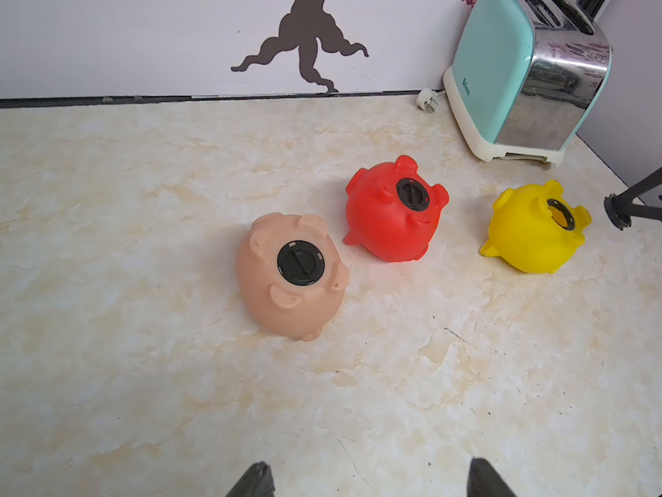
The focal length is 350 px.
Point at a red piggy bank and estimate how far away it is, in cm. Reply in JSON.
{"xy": [394, 207], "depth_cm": 38.2}
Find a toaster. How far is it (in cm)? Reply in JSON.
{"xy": [528, 73], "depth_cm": 50.9}
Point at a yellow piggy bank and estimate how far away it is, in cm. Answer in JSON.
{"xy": [534, 227], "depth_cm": 42.2}
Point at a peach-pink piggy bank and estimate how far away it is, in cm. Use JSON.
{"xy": [291, 272], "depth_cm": 31.4}
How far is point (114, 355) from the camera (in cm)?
33.4
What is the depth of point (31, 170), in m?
0.42
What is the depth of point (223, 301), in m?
0.39
